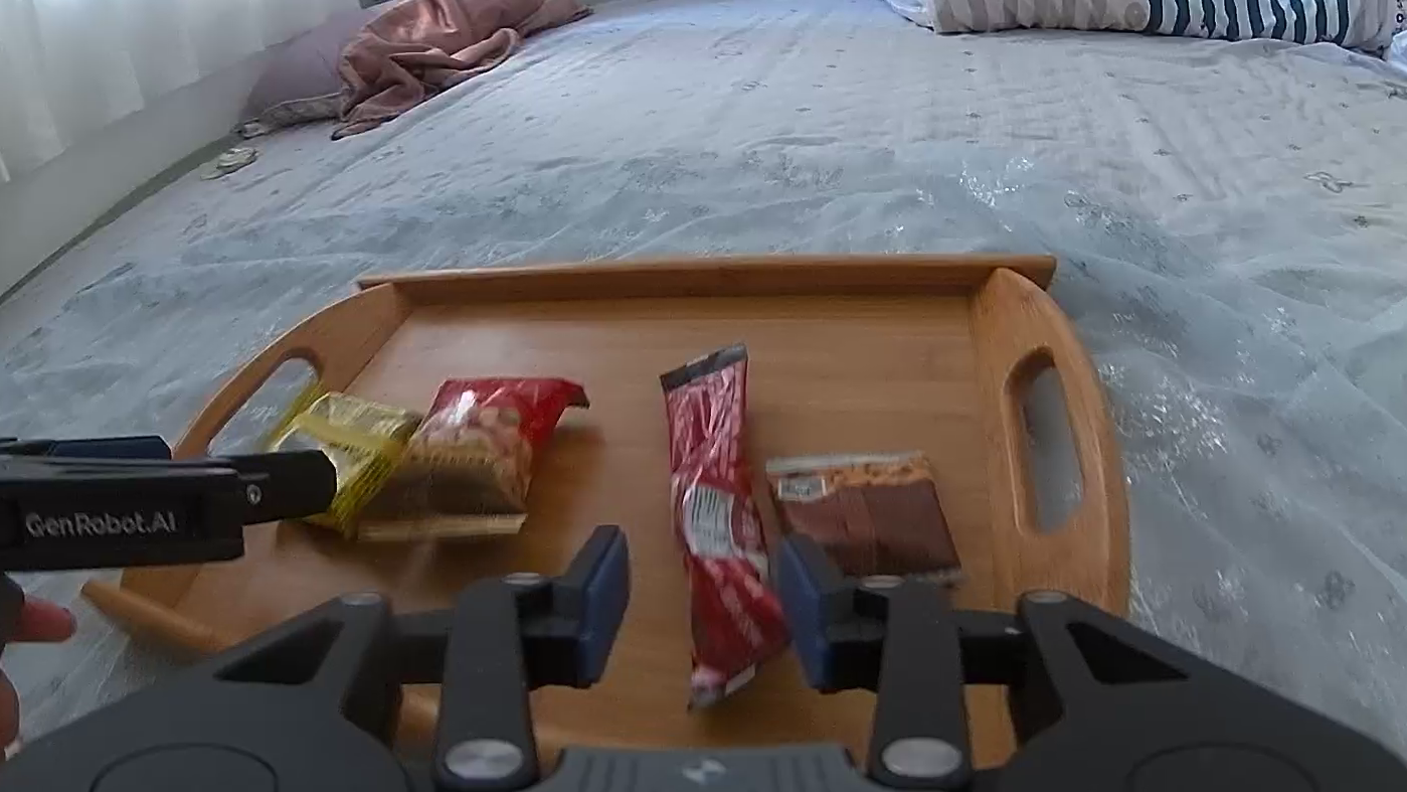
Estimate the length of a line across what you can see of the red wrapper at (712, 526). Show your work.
Real size ≈ 2.6 cm
Edge pixels: (675, 530), (760, 522)
Apparent size = √((760 − 675)² + (530 − 522)²) = 85 px
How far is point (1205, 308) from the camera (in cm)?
25.4
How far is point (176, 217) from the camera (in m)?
0.771
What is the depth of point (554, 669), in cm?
9.3
